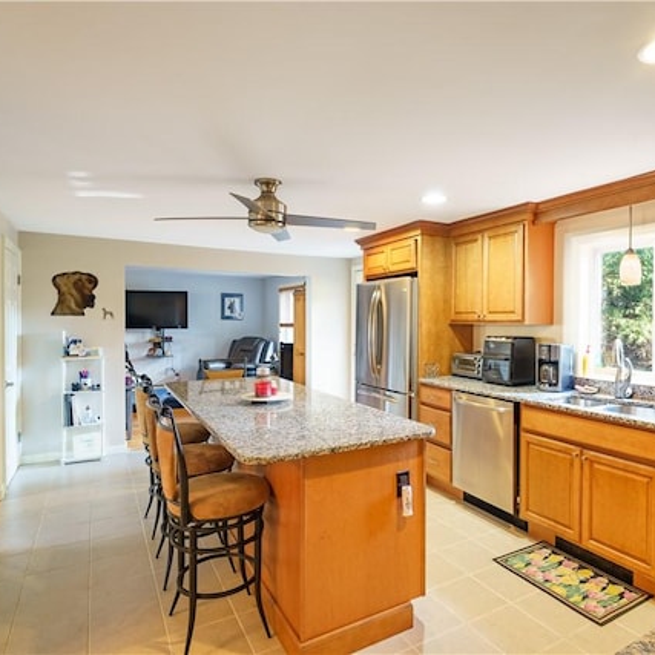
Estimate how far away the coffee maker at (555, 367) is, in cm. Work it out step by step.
Opposite edges: (555, 343), (555, 391)
True size ≈ 35.0 cm
Size in the image = 391 - 343 = 48 px
Focal length ≈ 480 px
Distance = focal length * true size / size in the image = 480 * 35.0 / 48 = 350.0 cm
